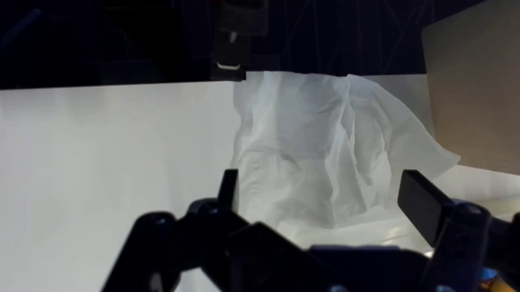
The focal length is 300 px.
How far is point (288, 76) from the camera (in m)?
0.28
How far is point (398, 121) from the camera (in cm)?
28.0
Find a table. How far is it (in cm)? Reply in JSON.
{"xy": [102, 162], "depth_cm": 26.4}
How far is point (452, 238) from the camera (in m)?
0.09
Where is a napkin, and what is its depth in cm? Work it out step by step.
Pixel: (304, 139)
Endpoints: (233, 152), (459, 160)
Apparent span = sqrt((459 - 233)**2 + (160 - 152)**2) = 226 px
True span ~ 20.7 cm
Depth = focal length * true span / apparent span = 300 * 20.7 / 226 = 27.5 cm
